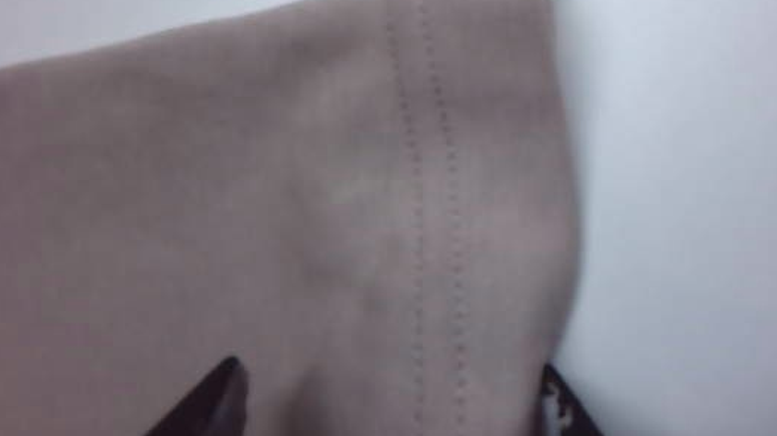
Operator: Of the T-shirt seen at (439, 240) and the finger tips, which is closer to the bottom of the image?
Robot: The finger tips.
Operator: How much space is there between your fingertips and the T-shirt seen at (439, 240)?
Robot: 2 cm.
